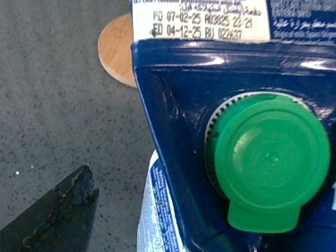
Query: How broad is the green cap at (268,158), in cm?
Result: Approx. 2.8 centimeters.
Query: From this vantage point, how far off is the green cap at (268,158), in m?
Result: Approx. 0.081 meters.
